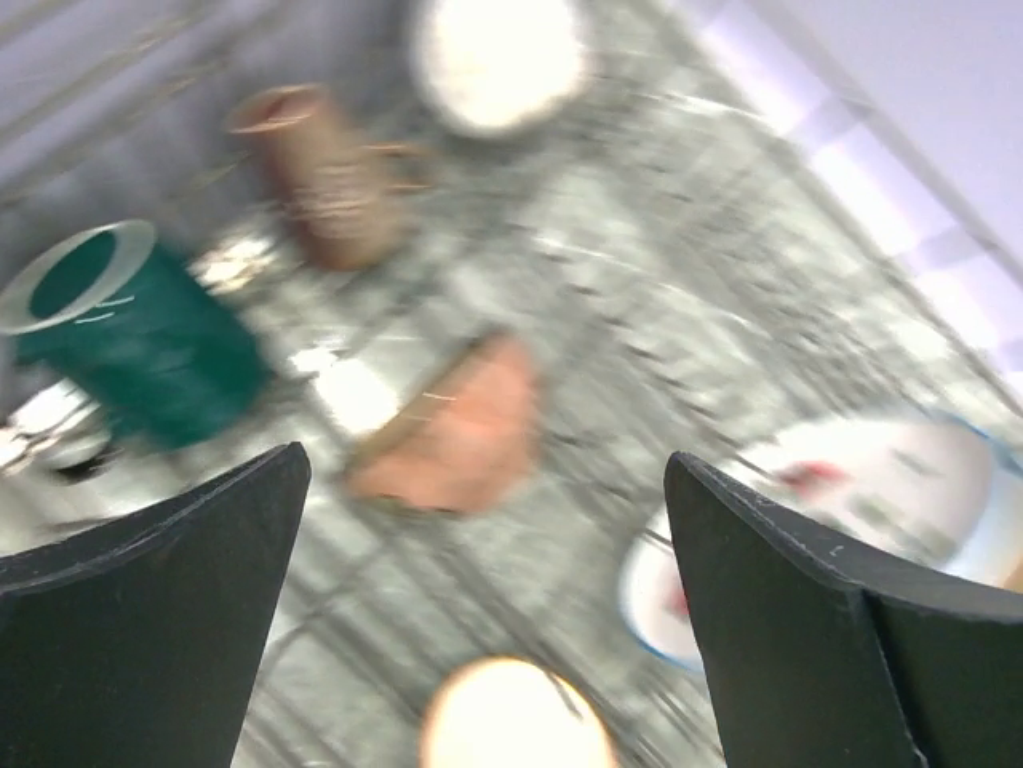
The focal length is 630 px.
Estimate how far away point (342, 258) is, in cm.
36.9
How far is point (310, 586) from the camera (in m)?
0.392
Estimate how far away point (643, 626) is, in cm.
35.1
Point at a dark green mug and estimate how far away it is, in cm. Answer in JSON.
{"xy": [107, 308], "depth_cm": 27.5}
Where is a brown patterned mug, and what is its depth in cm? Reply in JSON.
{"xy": [331, 180], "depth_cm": 34.2}
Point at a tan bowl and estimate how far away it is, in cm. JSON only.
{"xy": [456, 448], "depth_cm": 30.1}
